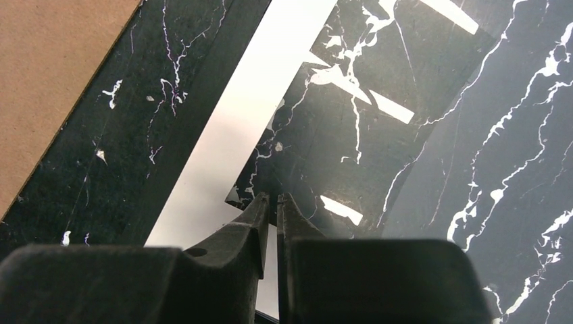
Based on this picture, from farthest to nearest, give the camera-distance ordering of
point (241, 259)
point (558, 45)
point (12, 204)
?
point (12, 204) → point (558, 45) → point (241, 259)

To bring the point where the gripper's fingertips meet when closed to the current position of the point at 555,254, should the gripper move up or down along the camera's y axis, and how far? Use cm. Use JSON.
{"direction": "down", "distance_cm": 3.4}

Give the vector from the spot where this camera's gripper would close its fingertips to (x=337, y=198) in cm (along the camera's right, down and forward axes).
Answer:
(3.6, 0.1, 1.3)

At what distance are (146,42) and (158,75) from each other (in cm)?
1.7

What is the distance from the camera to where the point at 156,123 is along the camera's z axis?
15.5 centimetres

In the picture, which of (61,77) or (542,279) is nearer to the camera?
(61,77)

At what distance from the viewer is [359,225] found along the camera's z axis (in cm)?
16.5

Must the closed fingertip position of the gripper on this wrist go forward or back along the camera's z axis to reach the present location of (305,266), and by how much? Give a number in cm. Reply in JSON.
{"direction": "back", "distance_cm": 11.3}

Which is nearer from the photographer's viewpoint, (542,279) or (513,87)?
(513,87)

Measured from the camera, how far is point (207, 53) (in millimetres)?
147

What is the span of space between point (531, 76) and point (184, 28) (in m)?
0.176

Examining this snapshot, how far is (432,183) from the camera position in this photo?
15.9 centimetres

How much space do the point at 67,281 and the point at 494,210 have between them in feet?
0.629

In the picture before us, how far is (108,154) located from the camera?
16.0 centimetres

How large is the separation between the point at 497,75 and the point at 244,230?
0.483 feet

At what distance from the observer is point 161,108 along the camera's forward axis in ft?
0.504

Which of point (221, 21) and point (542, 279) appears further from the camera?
point (542, 279)

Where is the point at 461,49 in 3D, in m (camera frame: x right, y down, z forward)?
(0.087, -0.058, 0.144)

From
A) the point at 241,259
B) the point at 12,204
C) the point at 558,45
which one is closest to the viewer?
the point at 241,259

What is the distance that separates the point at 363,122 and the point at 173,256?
0.132 m

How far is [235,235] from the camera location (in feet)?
0.294

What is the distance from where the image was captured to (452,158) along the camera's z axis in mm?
156

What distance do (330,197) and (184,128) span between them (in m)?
0.086

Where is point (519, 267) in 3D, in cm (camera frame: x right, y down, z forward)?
(13.6, 6.0, 16.9)

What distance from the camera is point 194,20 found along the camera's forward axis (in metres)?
0.144

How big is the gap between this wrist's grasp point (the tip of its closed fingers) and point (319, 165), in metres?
0.032

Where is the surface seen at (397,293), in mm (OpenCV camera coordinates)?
(11, 13, 30)
